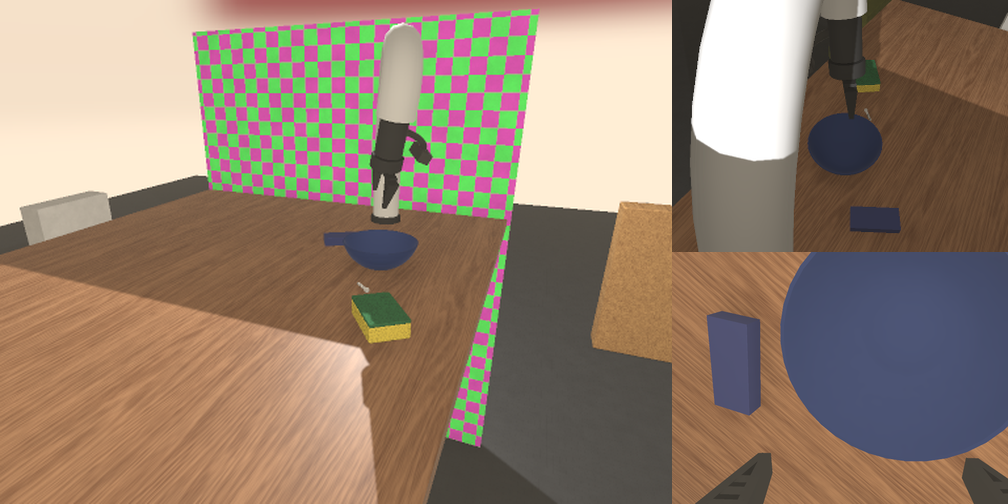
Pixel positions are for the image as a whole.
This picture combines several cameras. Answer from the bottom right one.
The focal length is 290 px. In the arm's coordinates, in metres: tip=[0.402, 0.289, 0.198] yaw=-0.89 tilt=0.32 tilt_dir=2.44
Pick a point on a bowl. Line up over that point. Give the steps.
Bowl: pixel (901, 349)
Spot straight below the gripper: (913, 344)
Offset right in the image ≈ -0.009 m
Offset up in the image ≈ -0.005 m
Image right, in the arm's axes = (cos(yaw), sin(yaw)) = (cos(-0.89), sin(-0.89)) = (0.629, -0.777)
Image up, in the arm's axes = (-sin(yaw), cos(yaw)) = (0.777, 0.629)
Move = offset right · image right + offset up · image up = -0.009 · (0.629, -0.777) + (-0.005) · (0.777, 0.629) = (-0.010, 0.004) m
Goal = tip + move = (0.402, 0.289) + (-0.010, 0.004) = (0.392, 0.293) m
Distance to move = √((-0.010)² + 0.004²) = 0.011 m
Already lined up (within 0.02 m)? 0.011 < 0.02, so yes
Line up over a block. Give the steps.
Block: pixel (735, 361)
Spot straight below the gripper: (913, 344)
Offset right in the image ≈ -0.166 m
Offset up in the image ≈ -0.032 m
Image right, in the arm's axes = (cos(yaw), sin(yaw)) = (cos(-0.89), sin(-0.89)) = (0.629, -0.777)
Image up, in the arm's axes = (-sin(yaw), cos(yaw)) = (0.777, 0.629)
Move = offset right · image right + offset up · image up = -0.166 · (0.629, -0.777) + (-0.032) · (0.777, 0.629) = (-0.129, 0.109) m
Goal = tip + move = (0.402, 0.289) + (-0.129, 0.109) = (0.273, 0.398) m
Distance to move = √((-0.129)² + 0.109²) = 0.169 m
Already lined up (within 0.02 m)? 0.169 ≥ 0.02, so no
